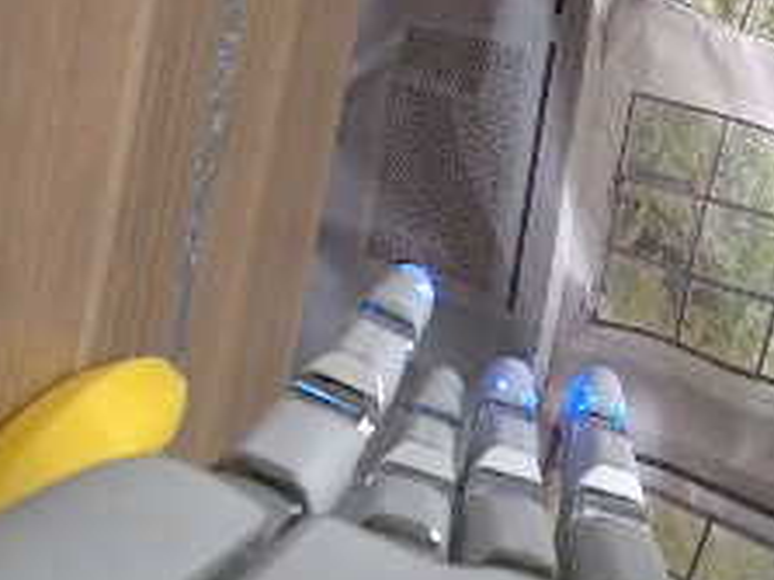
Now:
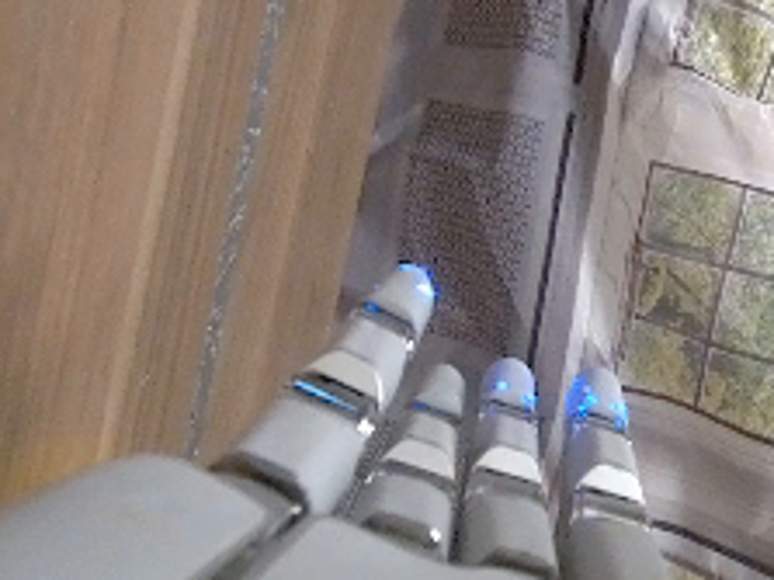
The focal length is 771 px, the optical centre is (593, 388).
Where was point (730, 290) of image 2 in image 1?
[711, 222]
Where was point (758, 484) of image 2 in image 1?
[736, 416]
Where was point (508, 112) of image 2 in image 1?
[488, 40]
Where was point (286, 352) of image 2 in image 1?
[267, 276]
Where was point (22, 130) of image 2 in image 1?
out of view
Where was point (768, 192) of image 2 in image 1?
[749, 124]
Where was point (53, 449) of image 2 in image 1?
[35, 332]
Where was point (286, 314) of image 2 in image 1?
[266, 237]
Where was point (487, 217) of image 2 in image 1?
[468, 148]
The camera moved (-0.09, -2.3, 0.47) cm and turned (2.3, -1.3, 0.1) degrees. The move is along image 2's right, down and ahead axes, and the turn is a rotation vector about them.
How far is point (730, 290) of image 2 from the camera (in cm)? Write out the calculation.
Same point in image 1: (711, 222)
Lens distortion: small, but non-square pixels can throw off triangulation
Estimated depth ≈ 55.6 cm
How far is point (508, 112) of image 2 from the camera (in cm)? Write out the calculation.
Same point in image 1: (488, 40)
Lens distortion: small, but non-square pixels can throw off triangulation
Estimated depth ≈ 55.9 cm
